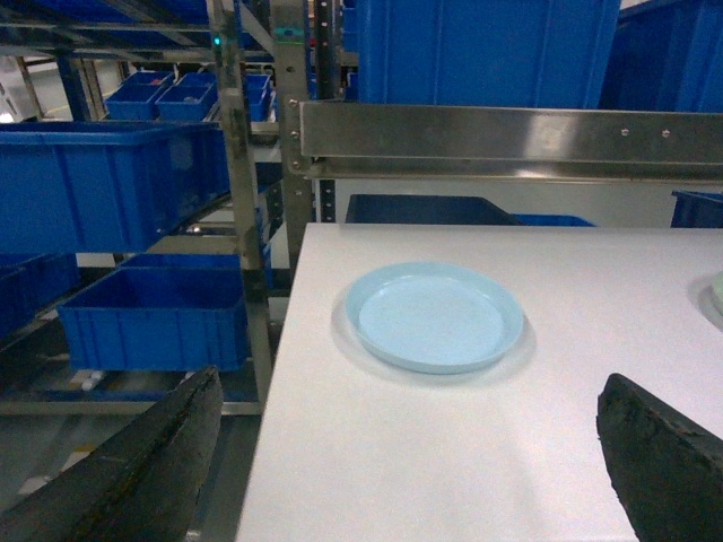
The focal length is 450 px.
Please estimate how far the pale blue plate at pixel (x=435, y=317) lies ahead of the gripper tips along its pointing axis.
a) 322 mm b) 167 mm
a

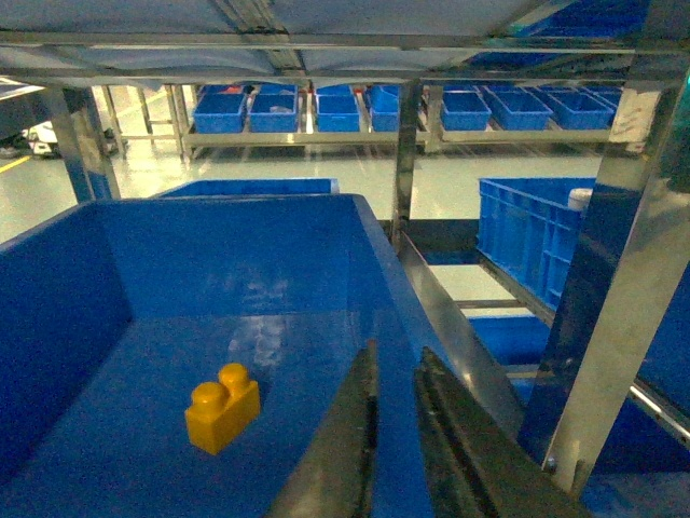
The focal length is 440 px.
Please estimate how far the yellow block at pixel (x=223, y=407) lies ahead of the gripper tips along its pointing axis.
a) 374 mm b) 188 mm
b

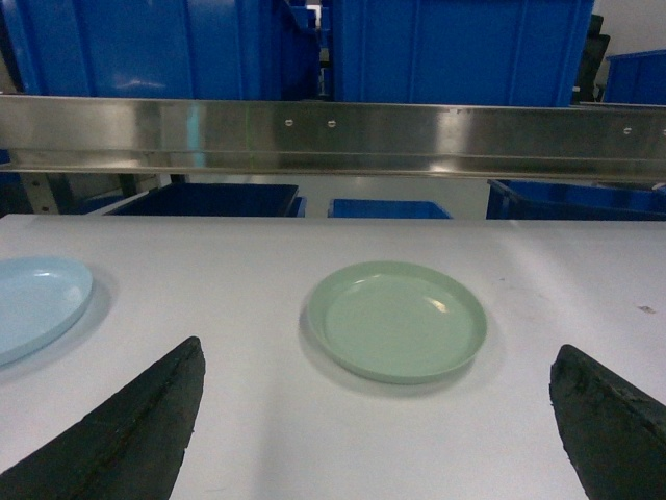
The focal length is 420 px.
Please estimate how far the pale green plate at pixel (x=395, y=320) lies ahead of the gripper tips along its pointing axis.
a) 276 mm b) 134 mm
a

